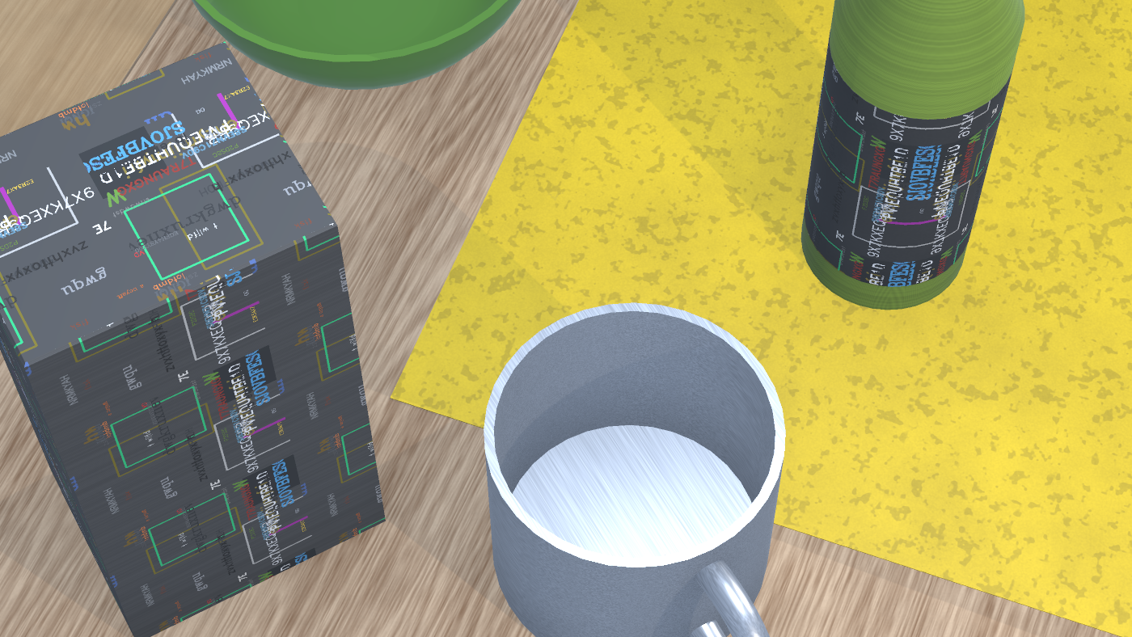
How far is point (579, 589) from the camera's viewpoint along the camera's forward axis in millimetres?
676

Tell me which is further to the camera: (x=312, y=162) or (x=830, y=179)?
(x=312, y=162)

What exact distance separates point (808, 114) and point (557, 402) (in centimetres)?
16.8

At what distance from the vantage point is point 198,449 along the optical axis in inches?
25.75

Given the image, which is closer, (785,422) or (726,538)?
(726,538)

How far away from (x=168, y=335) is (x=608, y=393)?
0.185m

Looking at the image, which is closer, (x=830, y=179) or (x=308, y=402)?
(x=308, y=402)

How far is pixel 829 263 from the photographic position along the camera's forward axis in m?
0.783

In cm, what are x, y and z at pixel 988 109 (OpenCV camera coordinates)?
(13.0, -6.4, 70.5)

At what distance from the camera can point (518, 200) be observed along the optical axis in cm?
81.5

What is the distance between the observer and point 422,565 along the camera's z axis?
74.1 cm

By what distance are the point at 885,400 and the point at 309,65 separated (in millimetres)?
227

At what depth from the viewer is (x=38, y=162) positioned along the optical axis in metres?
0.612

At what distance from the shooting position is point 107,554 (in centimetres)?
67.4

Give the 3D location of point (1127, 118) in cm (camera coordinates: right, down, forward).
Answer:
(20.4, -7.3, 83.2)

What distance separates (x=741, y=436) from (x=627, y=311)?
61 millimetres

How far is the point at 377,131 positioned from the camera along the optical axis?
0.832 meters
